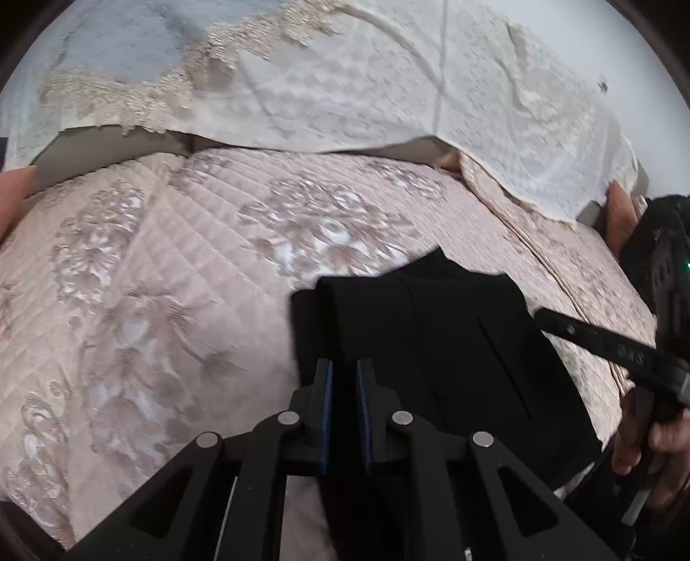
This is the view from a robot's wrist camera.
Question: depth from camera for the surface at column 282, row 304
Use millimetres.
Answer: About 198 millimetres.

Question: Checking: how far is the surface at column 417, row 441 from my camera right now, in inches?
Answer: Somewhere near 2.6 inches.

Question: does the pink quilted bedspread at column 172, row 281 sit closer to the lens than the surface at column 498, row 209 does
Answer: Yes

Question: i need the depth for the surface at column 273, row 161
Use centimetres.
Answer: Estimated at 38.1 centimetres.

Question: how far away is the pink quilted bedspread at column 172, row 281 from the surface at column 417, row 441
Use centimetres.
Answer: Somewhere around 22.0 centimetres.

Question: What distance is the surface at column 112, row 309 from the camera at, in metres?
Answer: Its depth is about 0.171 metres.

